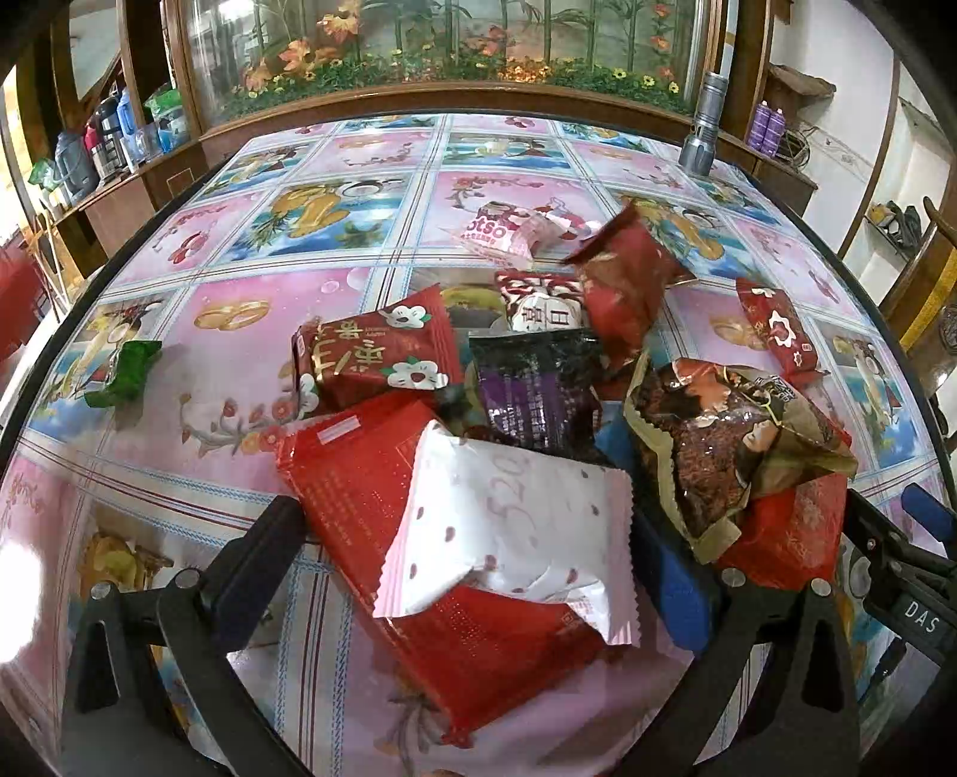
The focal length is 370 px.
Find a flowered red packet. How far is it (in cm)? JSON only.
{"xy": [396, 346], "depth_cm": 12.6}
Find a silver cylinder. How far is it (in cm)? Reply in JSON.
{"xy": [695, 158], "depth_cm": 33.0}
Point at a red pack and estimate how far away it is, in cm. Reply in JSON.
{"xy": [479, 654], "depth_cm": 7.4}
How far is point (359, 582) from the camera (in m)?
0.085
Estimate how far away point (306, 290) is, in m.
0.179
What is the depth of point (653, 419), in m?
0.105
